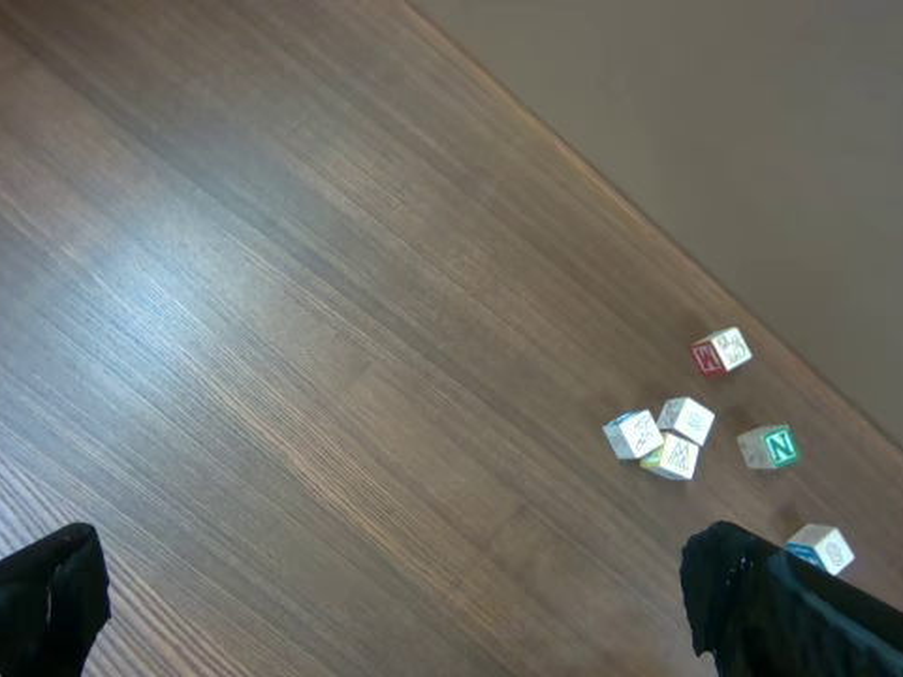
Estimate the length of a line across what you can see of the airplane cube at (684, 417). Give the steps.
True size ≈ 4.1 cm
Opposite edges: (663, 408), (709, 428)
Apparent size = √((709 - 663)² + (428 - 408)²) = 50 px
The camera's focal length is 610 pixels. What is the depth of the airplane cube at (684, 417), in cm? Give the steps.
Depth = focal length × true size / apparent size = 610 × 4.1 / 50 = 50.0 cm
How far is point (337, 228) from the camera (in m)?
0.507
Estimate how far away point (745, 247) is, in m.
0.537
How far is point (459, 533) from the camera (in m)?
0.472
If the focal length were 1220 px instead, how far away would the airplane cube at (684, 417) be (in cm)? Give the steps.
Depth = focal length × true size / apparent size = 1220 × 4.1 / 50 = 100.0 cm
